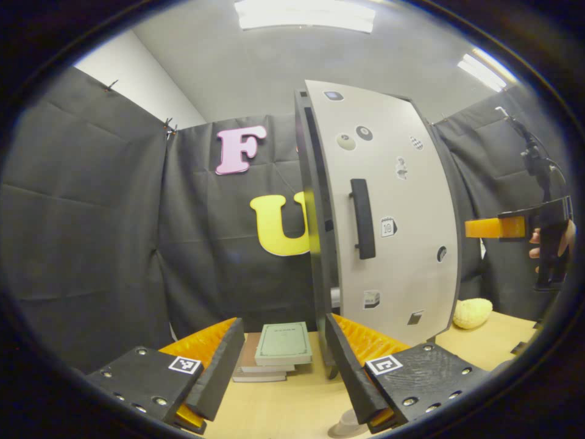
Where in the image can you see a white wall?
(134, 77)

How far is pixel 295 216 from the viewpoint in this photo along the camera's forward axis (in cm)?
94.6

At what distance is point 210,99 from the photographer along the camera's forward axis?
1.910 meters

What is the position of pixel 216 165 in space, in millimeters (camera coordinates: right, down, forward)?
(-427, -346, 996)

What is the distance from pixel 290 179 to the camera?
995mm

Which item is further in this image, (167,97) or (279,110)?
(279,110)

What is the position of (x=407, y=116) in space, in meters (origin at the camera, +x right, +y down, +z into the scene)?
(0.349, -0.351, 0.431)

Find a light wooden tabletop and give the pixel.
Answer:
(286, 405)

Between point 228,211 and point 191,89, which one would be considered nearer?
point 228,211

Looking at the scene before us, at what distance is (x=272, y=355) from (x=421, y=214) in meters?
0.612

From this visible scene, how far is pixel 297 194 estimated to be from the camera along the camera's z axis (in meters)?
0.973

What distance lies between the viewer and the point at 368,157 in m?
0.390

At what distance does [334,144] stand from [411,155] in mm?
213

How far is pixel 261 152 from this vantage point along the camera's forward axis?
103.5cm

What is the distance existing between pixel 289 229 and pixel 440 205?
0.677m

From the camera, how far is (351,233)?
1.184 feet

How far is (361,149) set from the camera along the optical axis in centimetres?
39.1

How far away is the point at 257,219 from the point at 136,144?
2.752ft

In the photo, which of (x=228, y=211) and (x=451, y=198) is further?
(x=228, y=211)
